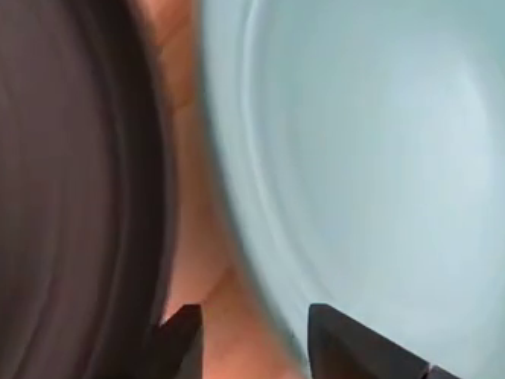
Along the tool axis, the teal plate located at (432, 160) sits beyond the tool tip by 8 cm.
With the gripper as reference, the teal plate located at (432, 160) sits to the right.
